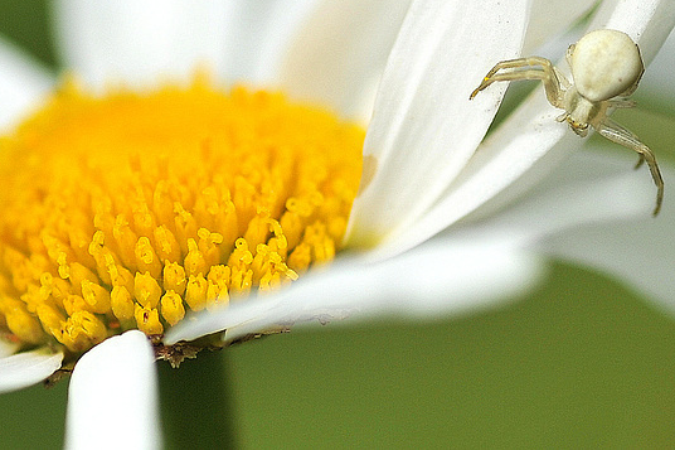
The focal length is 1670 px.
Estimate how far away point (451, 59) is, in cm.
5.9
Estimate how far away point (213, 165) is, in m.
0.065
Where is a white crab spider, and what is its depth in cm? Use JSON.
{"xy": [589, 90], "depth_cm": 5.6}
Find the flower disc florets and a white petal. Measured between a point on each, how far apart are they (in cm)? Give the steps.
Flower disc florets: pixel (145, 211), depth ≈ 6.3 cm
White petal: pixel (385, 289), depth ≈ 4.6 cm
Offset across the image ≈ 0.8 cm
Depth offset = 6.3 - 4.6 = 1.7 cm
Straight-line distance = √(offset across the image² + depth offset²) = √(0.8² + 1.7²) = 1.9 cm
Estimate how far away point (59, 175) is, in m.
0.067
